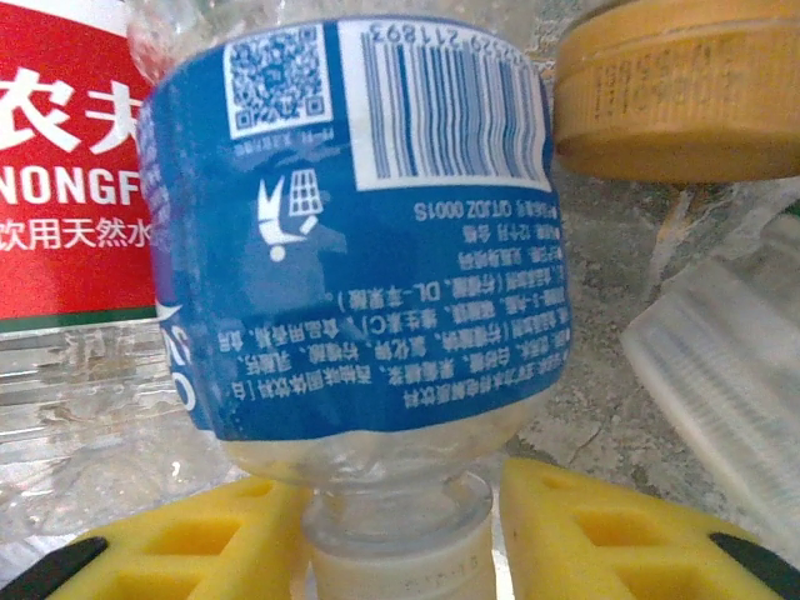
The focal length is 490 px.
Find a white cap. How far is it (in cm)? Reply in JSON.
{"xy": [454, 571], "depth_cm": 7.2}
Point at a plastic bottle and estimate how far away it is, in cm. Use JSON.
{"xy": [351, 196], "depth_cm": 5.1}
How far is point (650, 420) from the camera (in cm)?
9.9
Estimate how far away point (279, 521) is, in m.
0.07
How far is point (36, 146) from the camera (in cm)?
7.7
